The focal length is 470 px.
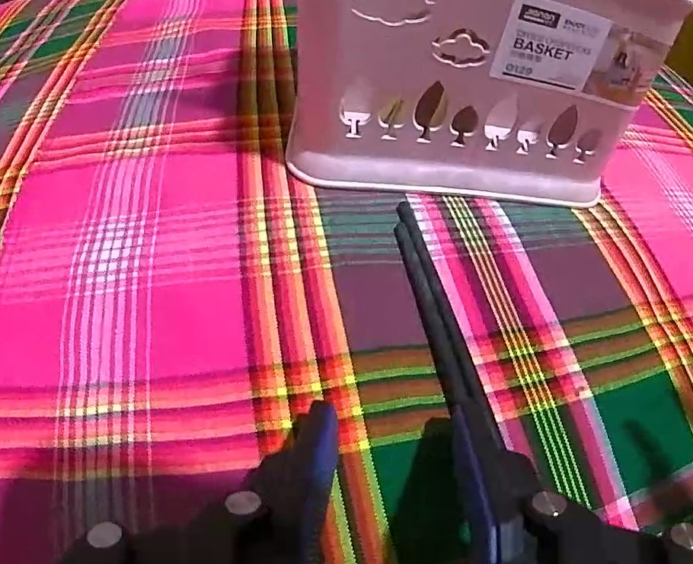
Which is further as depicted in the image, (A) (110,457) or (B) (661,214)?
(B) (661,214)

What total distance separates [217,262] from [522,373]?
0.356 ft

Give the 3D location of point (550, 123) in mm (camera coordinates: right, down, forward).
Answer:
(79, -63, 165)

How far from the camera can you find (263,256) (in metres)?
0.162

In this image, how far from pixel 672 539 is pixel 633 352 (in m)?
0.105

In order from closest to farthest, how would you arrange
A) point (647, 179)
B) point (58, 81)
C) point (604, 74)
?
point (604, 74), point (647, 179), point (58, 81)

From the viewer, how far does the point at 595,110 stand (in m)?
0.157

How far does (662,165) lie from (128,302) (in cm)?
28.3

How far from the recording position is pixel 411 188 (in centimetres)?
18.7

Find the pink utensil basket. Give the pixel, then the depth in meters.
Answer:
(477,74), 0.150 meters

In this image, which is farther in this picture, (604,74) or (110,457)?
(604,74)

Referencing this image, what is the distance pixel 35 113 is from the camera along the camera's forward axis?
21.3cm

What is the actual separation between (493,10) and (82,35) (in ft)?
1.003

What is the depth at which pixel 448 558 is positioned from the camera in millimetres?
106

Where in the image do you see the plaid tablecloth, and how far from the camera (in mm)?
(110, 257), 156 mm

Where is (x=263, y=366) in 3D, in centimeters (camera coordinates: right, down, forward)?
(-2.5, 2.5, 13.7)

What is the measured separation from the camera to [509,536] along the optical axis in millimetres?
69

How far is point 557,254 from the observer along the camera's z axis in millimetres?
174

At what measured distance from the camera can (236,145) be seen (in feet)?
0.658
